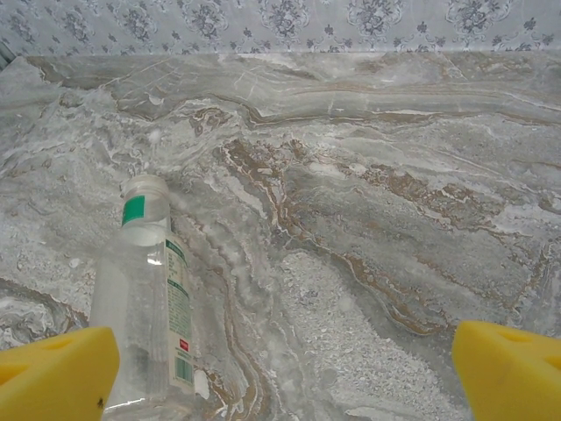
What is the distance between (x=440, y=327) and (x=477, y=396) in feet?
0.585

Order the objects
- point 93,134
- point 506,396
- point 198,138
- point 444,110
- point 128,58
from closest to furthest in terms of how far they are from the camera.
point 506,396 < point 444,110 < point 198,138 < point 93,134 < point 128,58

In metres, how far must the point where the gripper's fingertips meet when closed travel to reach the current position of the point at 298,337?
0.176

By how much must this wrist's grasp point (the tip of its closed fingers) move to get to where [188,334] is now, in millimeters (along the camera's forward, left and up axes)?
(149, 67, -52)

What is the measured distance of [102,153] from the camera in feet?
1.360

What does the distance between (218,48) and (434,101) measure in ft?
1.063

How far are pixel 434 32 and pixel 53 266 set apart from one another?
505mm

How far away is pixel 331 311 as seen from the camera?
0.869 ft

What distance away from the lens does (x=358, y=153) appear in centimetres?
34.6

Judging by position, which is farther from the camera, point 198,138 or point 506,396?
point 198,138

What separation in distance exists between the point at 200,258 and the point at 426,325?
194 millimetres

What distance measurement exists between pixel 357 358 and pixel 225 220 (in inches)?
6.59

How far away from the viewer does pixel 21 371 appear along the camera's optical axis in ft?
0.225

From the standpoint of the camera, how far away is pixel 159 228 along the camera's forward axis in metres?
0.279

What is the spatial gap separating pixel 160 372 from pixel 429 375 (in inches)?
7.00

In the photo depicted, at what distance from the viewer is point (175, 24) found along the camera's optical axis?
494mm

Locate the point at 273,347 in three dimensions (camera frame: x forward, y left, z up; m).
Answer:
(0.257, 0.007, -0.103)

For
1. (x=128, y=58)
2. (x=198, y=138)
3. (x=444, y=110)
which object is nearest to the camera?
(x=444, y=110)

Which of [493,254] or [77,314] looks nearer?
[493,254]

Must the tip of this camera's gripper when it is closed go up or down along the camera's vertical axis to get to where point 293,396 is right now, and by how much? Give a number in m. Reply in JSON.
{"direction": "down", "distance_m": 0.094}

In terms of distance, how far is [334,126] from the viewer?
1.220ft

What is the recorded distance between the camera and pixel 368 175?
0.329 meters

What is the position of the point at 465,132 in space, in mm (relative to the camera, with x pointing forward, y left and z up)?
(338, -183, 78)

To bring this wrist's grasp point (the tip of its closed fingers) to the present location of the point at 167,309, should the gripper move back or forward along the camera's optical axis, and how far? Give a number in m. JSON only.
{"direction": "forward", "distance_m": 0.146}

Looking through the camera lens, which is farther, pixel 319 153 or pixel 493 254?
pixel 319 153

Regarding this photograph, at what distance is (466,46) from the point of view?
0.423 metres

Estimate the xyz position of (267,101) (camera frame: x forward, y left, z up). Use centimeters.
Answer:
(41.3, 1.7, 13.2)
